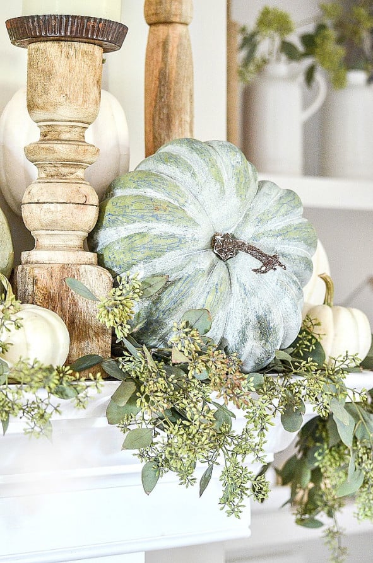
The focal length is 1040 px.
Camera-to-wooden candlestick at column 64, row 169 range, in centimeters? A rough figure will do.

About 87 cm from the camera.

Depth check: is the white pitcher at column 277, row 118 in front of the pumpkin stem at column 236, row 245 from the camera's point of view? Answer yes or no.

No.

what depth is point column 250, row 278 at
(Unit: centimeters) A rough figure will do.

Close to 88 cm.

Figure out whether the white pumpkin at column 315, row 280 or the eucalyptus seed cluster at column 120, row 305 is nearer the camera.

The eucalyptus seed cluster is closer.

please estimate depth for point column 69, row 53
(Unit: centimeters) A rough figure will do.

I'd estimate 85 cm.

